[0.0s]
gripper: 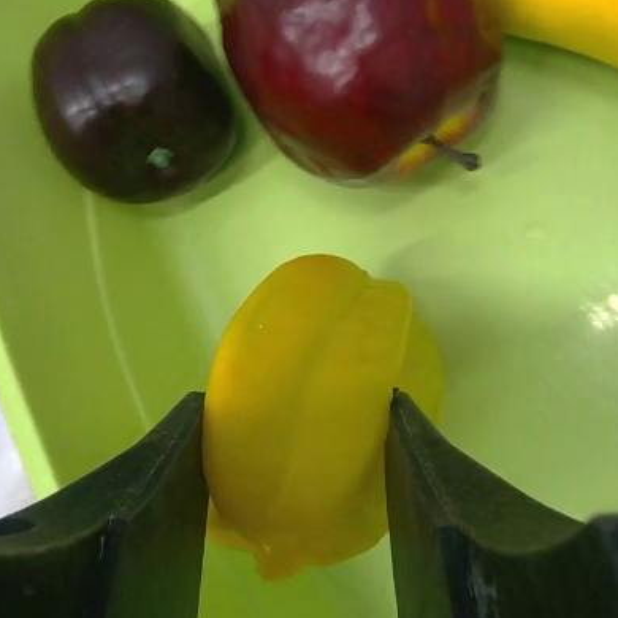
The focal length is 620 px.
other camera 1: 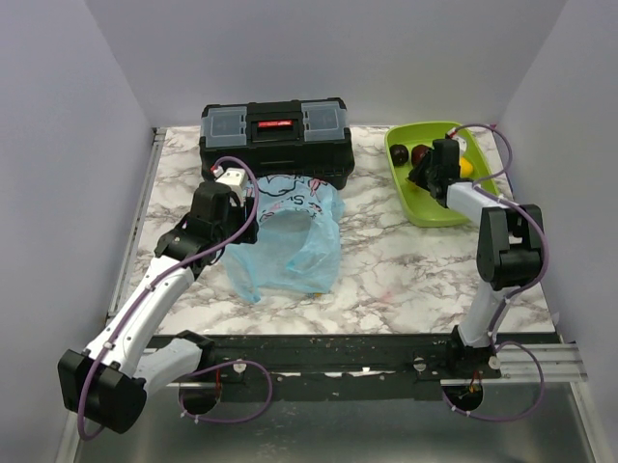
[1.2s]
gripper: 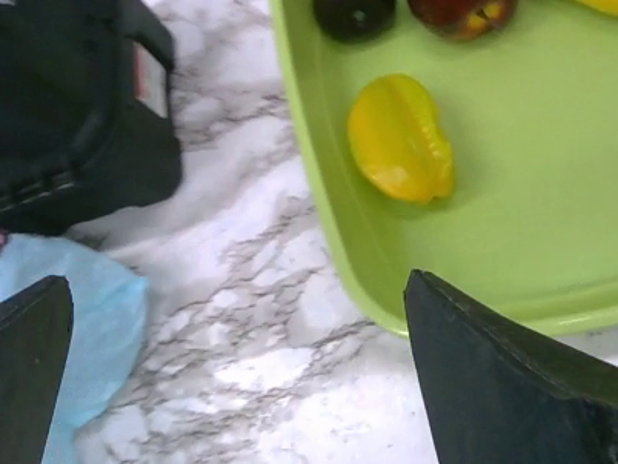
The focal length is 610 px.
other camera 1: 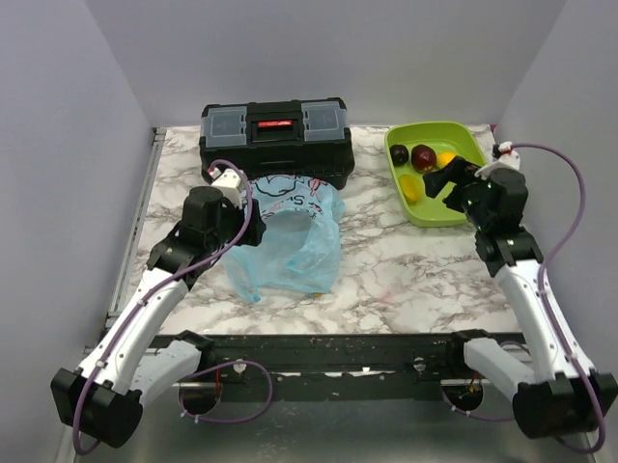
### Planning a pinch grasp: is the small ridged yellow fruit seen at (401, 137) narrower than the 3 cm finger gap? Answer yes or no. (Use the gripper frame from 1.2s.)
no

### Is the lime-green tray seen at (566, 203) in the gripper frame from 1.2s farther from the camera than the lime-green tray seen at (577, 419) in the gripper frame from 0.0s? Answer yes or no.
yes

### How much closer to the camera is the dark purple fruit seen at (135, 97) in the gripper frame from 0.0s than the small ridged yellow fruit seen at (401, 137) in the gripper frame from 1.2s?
19.4 cm

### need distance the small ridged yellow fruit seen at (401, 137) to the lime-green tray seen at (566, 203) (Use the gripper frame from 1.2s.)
about 10.5 cm

